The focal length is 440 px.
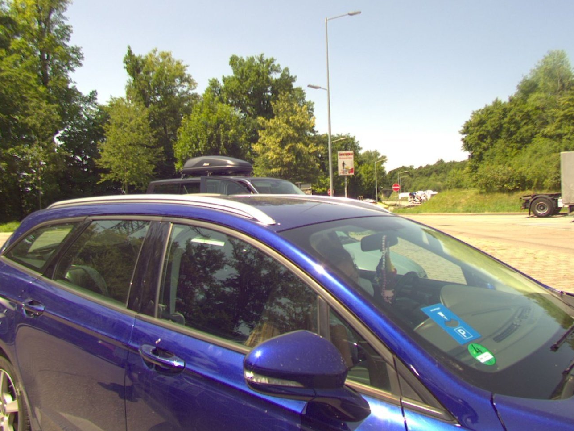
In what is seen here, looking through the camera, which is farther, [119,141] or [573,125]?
[573,125]

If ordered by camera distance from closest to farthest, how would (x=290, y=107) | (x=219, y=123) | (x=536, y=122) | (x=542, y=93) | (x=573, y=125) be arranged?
(x=290, y=107)
(x=219, y=123)
(x=573, y=125)
(x=542, y=93)
(x=536, y=122)

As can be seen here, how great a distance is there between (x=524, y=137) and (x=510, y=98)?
711 centimetres

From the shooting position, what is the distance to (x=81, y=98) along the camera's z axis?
41635mm

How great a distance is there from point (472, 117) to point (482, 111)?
113 centimetres

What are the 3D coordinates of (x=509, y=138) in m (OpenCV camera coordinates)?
(22.27, -7.58, 45.63)

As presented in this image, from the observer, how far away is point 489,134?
47.0m

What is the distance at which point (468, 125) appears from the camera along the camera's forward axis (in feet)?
164

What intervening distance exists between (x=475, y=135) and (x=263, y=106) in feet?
114

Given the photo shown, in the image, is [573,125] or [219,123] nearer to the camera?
[219,123]

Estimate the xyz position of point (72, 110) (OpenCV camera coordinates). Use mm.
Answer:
(-19324, -9230, 38737)

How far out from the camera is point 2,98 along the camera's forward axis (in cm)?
2621

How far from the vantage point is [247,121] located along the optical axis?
68.2 metres

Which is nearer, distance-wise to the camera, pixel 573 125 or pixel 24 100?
pixel 24 100

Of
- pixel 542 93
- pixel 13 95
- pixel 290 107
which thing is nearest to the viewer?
pixel 290 107

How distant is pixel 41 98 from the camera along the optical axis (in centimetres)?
3038

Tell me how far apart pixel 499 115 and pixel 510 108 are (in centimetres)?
225

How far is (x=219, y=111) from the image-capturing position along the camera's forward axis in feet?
116

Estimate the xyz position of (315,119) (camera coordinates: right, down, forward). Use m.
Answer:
(1.52, -5.10, 24.19)

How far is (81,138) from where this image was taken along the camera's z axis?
36942 millimetres

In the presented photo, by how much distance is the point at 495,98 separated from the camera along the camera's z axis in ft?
161

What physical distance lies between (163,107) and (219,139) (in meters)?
15.3

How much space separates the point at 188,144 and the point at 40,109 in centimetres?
1064
